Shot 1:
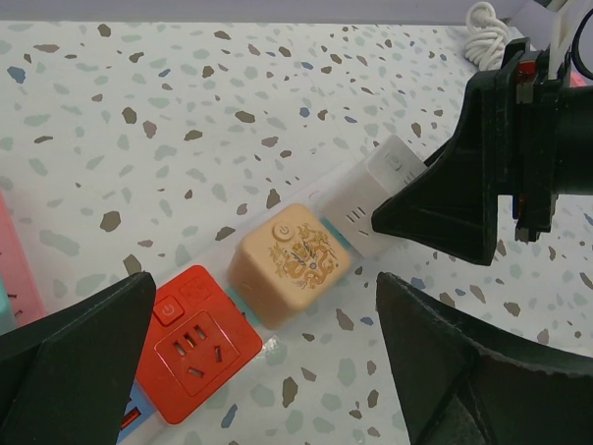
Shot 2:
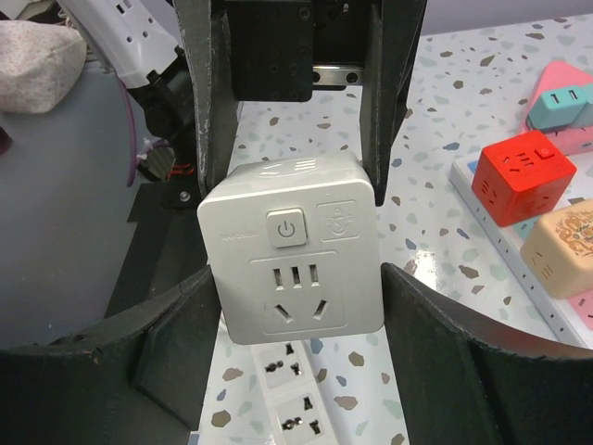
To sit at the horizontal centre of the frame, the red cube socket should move left.
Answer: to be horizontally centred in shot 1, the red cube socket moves right.
